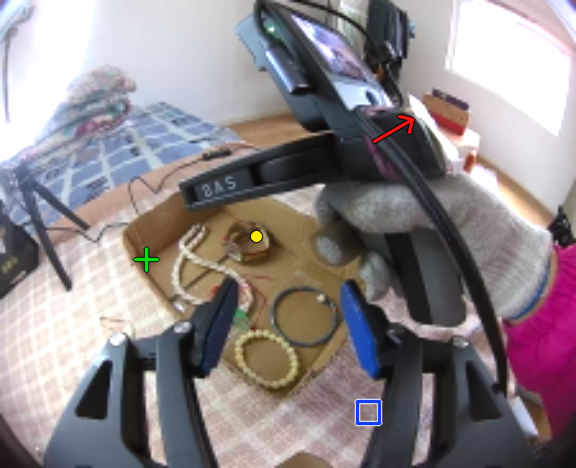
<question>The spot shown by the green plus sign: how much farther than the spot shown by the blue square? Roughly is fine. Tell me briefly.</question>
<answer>About 4 inches.</answer>
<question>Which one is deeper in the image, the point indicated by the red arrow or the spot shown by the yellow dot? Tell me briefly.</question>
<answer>The spot shown by the yellow dot, by depth.</answer>
